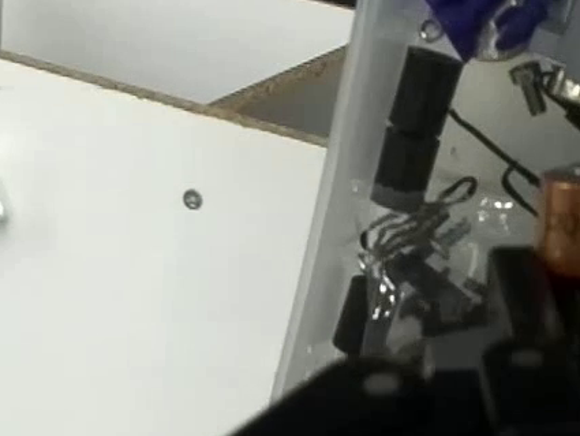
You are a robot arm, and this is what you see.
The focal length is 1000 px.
- What is the true 3D distance from point column 468, row 41 to point column 64, row 90 in mm?
- ~244 mm
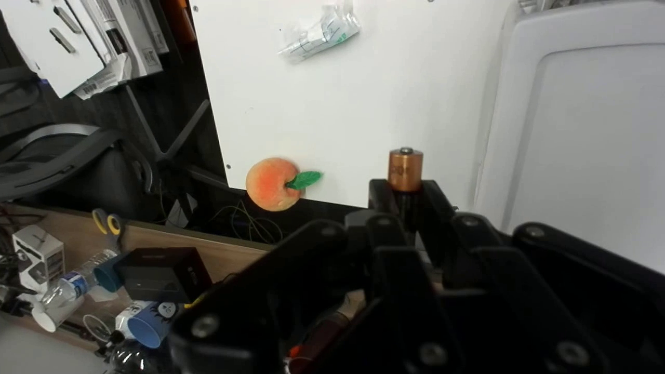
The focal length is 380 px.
- What is the true 3D distance from point column 222, row 45 to point column 237, row 52 in mm?
- ~25 mm
